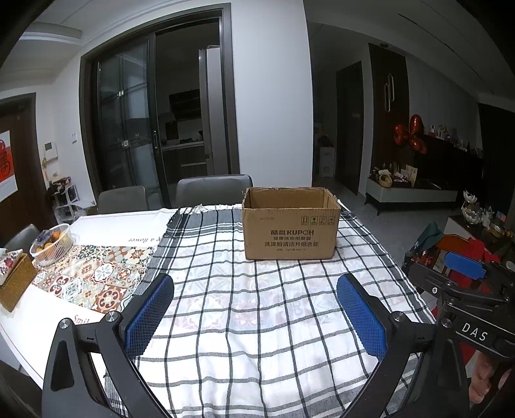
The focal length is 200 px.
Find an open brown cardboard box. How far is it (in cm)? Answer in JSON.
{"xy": [289, 225], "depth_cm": 45.6}
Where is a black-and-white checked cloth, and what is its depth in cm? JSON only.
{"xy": [257, 321], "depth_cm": 34.8}
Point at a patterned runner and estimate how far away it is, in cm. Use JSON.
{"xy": [96, 276], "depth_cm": 44.7}
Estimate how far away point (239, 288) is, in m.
0.427
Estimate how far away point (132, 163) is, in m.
1.561
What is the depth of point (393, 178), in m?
2.003
